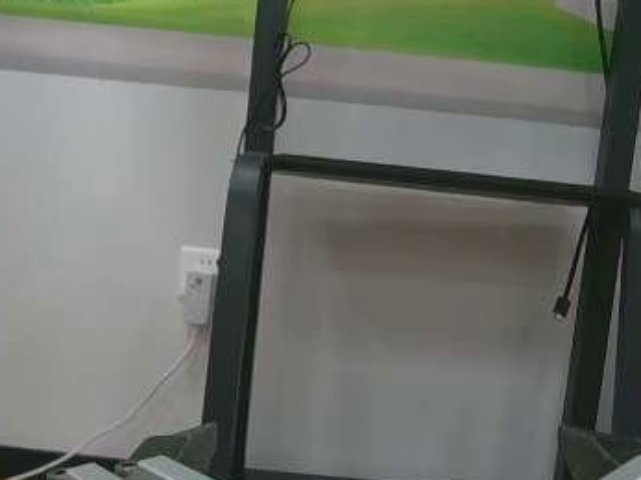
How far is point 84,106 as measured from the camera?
0.939m

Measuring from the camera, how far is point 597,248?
827 mm

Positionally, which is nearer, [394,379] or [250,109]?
[250,109]

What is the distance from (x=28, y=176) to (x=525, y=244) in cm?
73.0

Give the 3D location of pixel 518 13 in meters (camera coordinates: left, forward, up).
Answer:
(-0.280, 0.886, 0.320)

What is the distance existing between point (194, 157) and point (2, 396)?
1.528ft

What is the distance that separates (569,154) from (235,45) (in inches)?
19.78

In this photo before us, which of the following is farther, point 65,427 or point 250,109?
point 65,427

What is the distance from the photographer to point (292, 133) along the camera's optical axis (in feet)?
3.041

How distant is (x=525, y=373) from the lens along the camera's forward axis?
0.937 meters

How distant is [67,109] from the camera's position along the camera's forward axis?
0.942 metres

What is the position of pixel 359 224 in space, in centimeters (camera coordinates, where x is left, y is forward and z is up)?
(-5.8, 93.1, 2.4)

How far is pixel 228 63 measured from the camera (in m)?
0.920

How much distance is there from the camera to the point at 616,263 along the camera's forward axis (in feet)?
2.689

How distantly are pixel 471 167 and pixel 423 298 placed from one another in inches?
7.99

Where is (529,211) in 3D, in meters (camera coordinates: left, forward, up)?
(-0.304, 0.913, 0.043)

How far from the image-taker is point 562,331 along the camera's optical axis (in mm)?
927

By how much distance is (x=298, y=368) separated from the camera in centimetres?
95.9

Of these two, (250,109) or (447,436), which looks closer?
(250,109)

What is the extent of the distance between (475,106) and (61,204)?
616 millimetres

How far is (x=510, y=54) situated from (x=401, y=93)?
0.536ft
